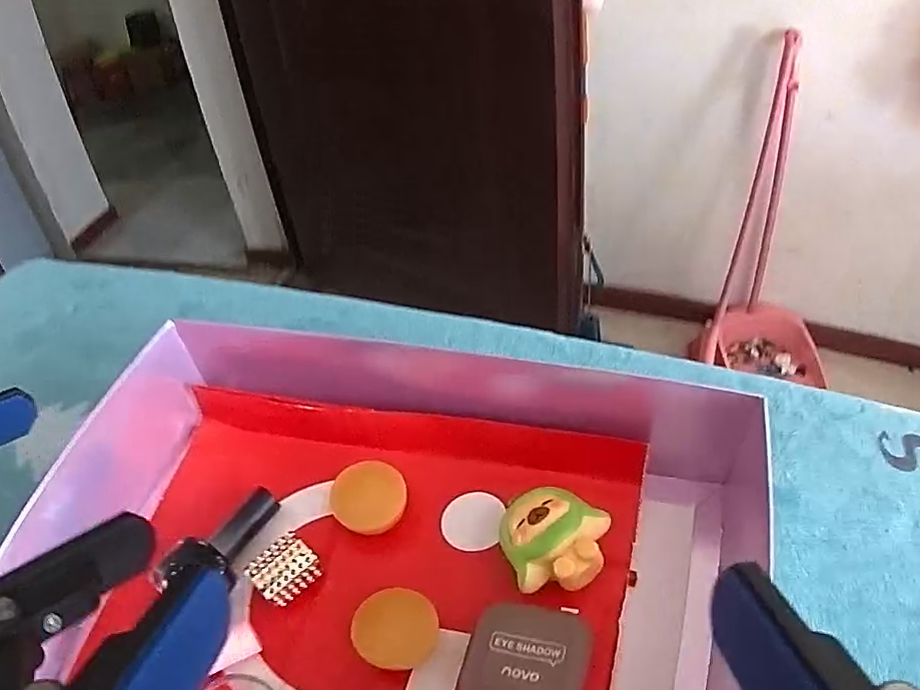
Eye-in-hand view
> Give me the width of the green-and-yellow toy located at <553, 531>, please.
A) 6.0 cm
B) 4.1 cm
B
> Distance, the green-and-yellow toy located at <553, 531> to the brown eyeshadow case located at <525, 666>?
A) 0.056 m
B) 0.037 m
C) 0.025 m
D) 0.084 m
A
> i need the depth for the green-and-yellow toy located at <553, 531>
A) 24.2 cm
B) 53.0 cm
A
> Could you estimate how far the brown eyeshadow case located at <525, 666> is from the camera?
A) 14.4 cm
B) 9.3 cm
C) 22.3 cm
C
